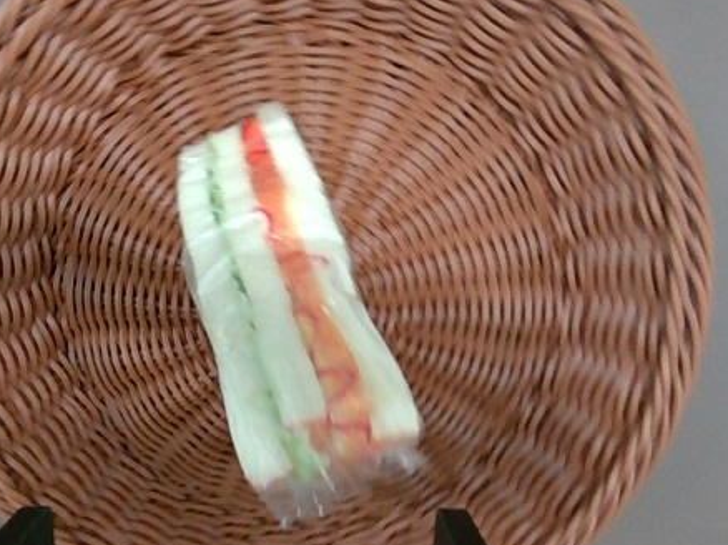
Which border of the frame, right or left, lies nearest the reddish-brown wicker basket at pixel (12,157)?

left

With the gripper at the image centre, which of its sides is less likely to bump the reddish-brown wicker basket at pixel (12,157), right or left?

right

